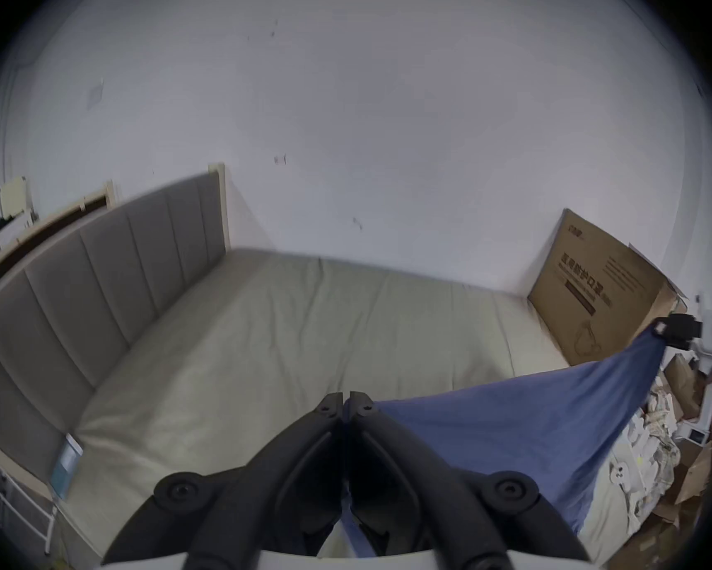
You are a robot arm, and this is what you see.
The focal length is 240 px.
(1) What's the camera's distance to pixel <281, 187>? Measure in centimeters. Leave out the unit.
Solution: 86.2
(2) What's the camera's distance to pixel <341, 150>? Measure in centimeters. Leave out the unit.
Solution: 77.9
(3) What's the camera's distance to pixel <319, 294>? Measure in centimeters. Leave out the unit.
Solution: 76.8
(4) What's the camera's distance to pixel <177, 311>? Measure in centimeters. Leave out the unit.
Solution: 59.3
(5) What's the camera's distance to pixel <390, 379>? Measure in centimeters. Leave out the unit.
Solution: 52.2
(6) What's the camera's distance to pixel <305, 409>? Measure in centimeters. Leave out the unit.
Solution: 42.4
